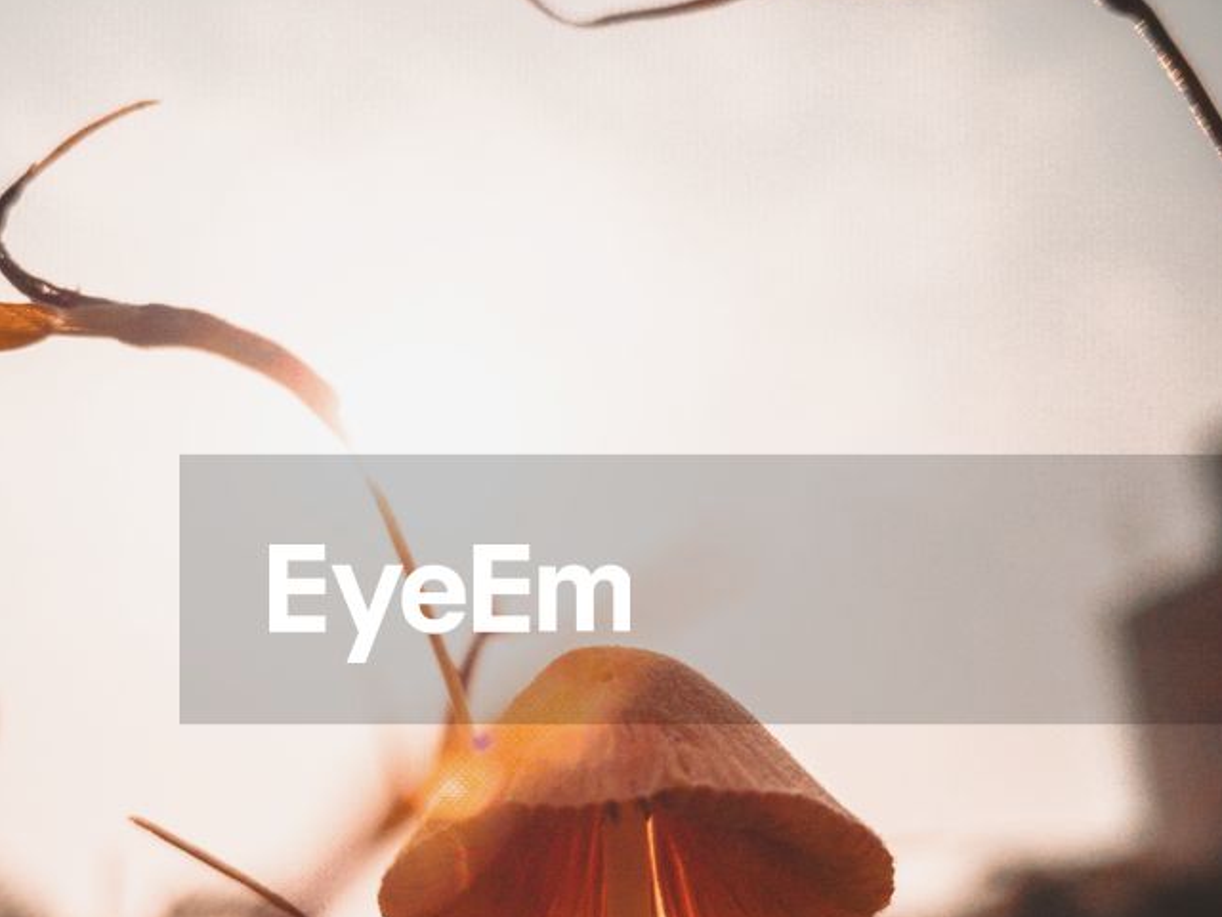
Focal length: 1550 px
> I'd like the distance from the camera to the mushroom.
about 83mm
> How far does the camera sit from the curved dry stem at [199, 337]?
about 73mm
> Length of the straight line joining the mushroom at [636, 902] and the curved dry stem at [199, 337]?
about 37mm
